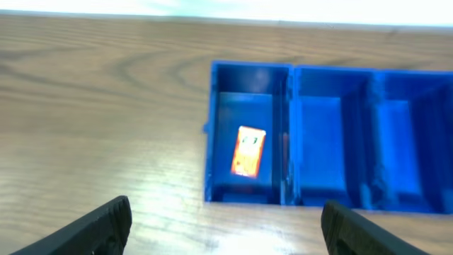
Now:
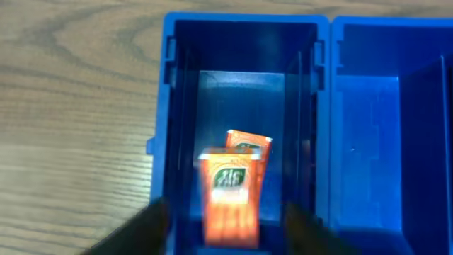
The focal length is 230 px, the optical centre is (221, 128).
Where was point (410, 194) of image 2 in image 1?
[346, 164]
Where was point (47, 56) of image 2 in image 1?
[120, 81]
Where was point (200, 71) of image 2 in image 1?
[221, 93]
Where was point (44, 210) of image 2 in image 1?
[117, 180]
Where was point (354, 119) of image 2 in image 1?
[314, 122]
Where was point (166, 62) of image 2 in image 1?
[212, 85]
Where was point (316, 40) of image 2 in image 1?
[288, 77]
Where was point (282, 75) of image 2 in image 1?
[271, 95]
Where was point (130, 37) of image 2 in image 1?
[175, 71]
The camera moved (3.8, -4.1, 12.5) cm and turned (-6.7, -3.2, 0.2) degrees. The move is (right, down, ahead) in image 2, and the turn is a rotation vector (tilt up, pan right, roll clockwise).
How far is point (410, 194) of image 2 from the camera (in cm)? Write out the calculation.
In image 1: (346, 164)
Lens distortion: small
With the camera's turn undone = (346, 164) rotated by (6.7, 3.2, -0.2) degrees = (362, 137)
Disparity in y = 137 − 194 = -57 px
Pixels from centre = 137 − 128 = 9 px
Depth = (focal length × move down − pixels from centre × move ahead) / disparity = (230 × (-4.1) − 9 × 12.5) / (-57) = (-943 − 112.5) / (-57) = -1055.5 / (-57) = 18.5 cm
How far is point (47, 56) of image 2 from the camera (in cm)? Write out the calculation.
In image 1: (120, 81)
Lens distortion: small
With the camera's turn undone = (120, 81) rotated by (6.7, 3.2, -0.2) degrees = (132, 54)
Disparity in x = 132 − 47 = 85 px
Pixels from centre = 132 − 221 = -89 px
Depth = (focal length × move right − pixels from centre × move ahead) / disparity = (230 × 3.8 − (-89) × 12.5) / 85 = (874 − (-1112.5)) / 85 = 1986.5 / 85 = 23.4 cm
